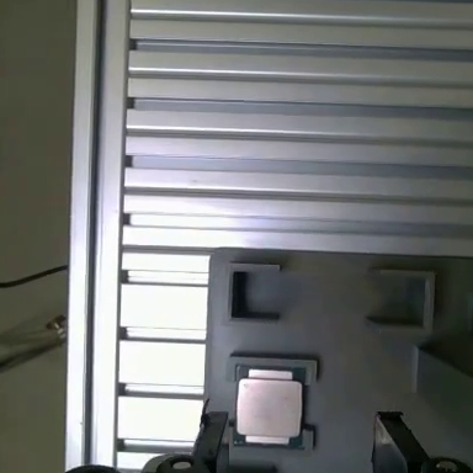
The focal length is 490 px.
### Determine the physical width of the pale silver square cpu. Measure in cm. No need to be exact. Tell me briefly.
Around 4 cm, I'd say.

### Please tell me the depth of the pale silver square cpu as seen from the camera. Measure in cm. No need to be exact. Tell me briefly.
The camera is 32 cm from the pale silver square cpu.

